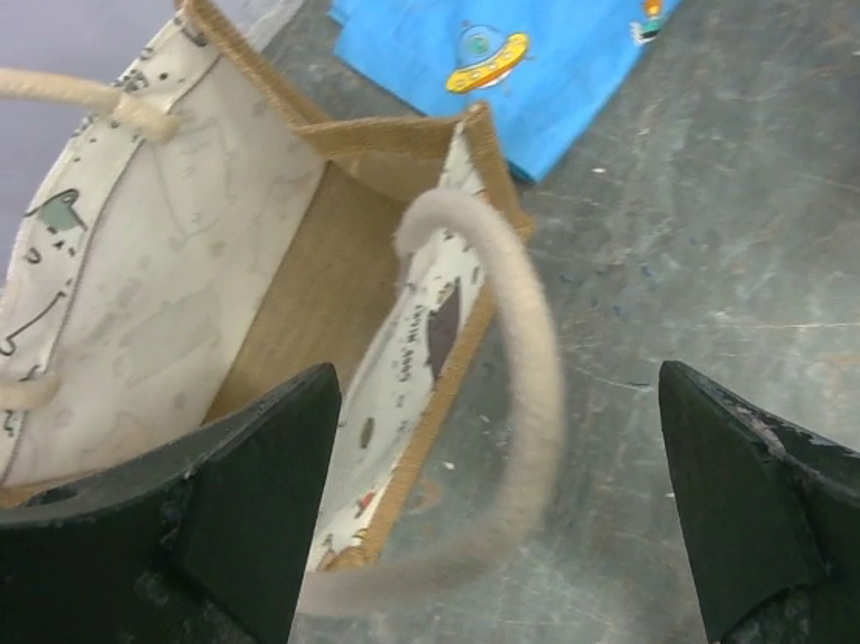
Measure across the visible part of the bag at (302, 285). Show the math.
Actual size ≈ 21.1 cm
Endpoints: (20, 228), (486, 323)
Size in the image = √((486 - 20)² + (323 - 228)²) = 476 px
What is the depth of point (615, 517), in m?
0.325
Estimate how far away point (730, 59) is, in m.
0.354
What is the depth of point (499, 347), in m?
0.346
